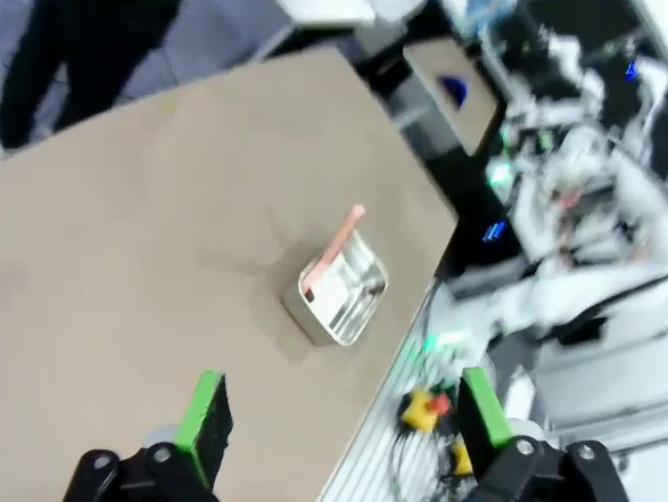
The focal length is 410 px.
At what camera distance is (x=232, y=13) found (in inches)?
83.22

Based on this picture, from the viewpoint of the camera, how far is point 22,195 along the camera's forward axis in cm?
37.5

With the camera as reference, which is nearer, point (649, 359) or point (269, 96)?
point (269, 96)

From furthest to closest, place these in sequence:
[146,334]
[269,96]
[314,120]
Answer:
[314,120]
[269,96]
[146,334]

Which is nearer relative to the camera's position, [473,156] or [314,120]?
[314,120]

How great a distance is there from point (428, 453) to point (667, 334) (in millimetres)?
2181

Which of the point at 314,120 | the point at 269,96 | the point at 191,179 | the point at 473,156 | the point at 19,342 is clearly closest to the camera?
the point at 19,342

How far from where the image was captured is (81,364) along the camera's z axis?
0.37 meters

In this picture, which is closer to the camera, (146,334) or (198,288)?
(146,334)

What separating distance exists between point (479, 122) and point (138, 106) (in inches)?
77.72

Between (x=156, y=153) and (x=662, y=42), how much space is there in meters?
4.40

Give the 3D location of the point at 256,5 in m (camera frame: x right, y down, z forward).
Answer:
(-0.498, -1.581, 2.307)

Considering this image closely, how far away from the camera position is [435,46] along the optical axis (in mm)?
2151

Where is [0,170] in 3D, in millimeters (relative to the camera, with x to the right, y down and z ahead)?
(-384, -97, 360)

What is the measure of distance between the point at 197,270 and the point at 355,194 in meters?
0.40

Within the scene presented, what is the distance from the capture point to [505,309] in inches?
37.61

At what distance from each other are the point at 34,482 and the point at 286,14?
3.650 ft

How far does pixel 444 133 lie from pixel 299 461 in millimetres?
1673

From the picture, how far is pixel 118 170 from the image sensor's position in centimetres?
47.7

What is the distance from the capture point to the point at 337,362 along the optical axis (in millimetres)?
623

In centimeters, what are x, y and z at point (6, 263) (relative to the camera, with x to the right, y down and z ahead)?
(-34.9, 1.0, 34.2)

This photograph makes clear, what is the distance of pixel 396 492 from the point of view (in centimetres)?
78.7

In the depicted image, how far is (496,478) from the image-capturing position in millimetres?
82
